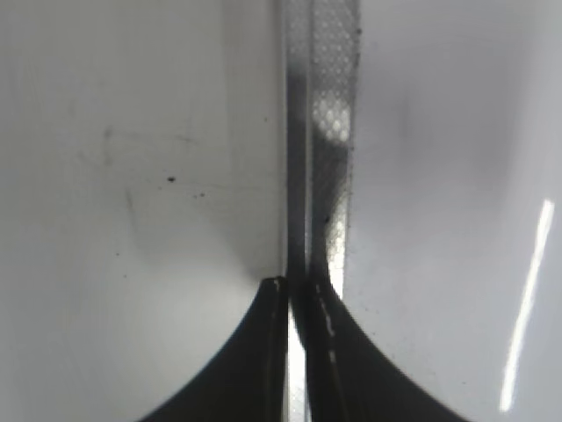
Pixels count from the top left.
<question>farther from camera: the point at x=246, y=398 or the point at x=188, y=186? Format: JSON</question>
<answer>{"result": "point at x=188, y=186"}</answer>
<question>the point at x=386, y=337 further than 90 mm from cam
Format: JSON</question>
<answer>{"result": true}</answer>
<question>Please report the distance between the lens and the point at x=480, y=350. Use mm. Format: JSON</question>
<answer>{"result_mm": 137}</answer>
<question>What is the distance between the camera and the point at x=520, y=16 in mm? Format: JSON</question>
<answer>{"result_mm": 101}</answer>
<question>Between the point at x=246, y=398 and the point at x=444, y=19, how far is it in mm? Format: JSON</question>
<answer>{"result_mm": 90}</answer>
